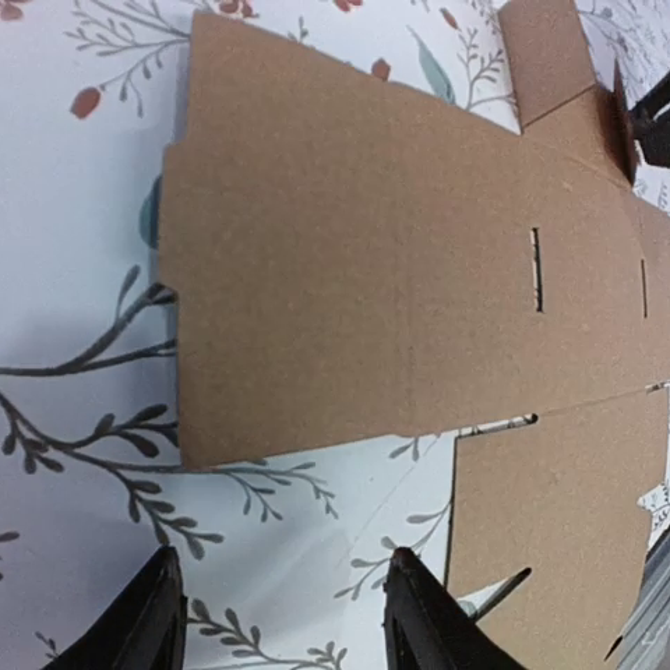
1. Would you say the cardboard at pixel (x=564, y=519) is less than 240 mm from the gripper's fingertips?
yes
